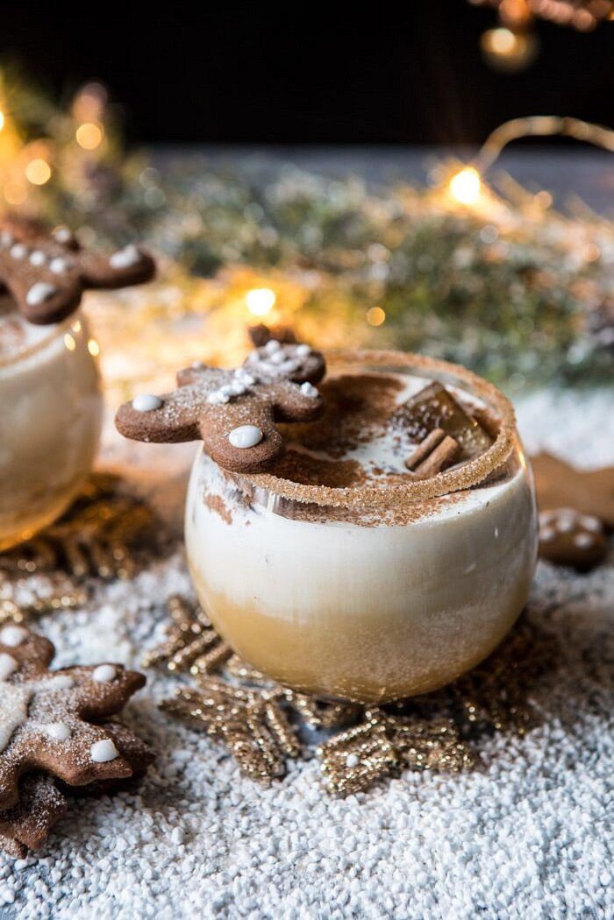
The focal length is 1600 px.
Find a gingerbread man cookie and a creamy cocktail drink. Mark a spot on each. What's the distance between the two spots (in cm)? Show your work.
Gingerbread man cookie: at (233, 406), depth ≈ 43.1 cm
Creamy cocktail drink: at (353, 520), depth ≈ 41.2 cm
Gap in the image plane ≈ 4.4 cm
Depth gap = 43.1 - 41.2 = 1.9 cm
Straight-line distance = sqrt(gap in the image plane^2 + depth gap^2) = sqrt(4.4^2 + 1.9^2) = 4.8 cm
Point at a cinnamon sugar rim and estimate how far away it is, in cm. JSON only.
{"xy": [411, 486], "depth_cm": 41.2}
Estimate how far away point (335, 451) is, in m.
0.448
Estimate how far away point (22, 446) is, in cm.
49.9
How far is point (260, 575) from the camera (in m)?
0.426
